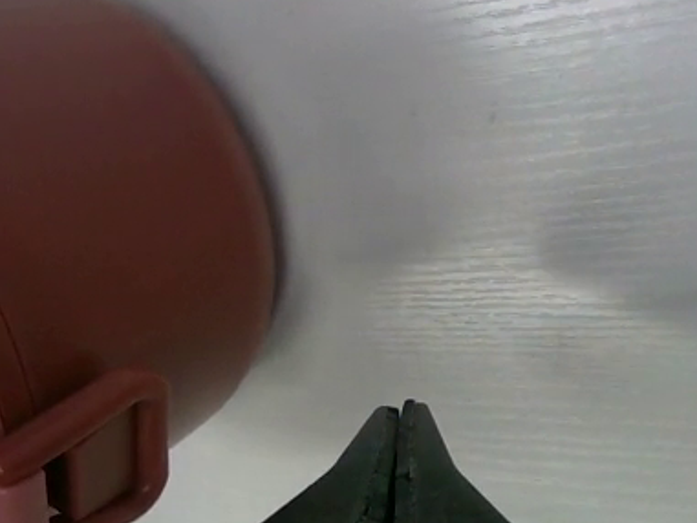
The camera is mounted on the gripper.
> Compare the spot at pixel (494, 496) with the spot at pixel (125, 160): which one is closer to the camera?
the spot at pixel (125, 160)
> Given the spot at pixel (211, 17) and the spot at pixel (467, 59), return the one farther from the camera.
the spot at pixel (211, 17)
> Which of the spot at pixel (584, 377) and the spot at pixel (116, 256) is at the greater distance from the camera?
the spot at pixel (584, 377)
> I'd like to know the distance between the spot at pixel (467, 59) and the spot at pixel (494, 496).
12.2 cm
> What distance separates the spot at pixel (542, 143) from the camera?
16.6 cm
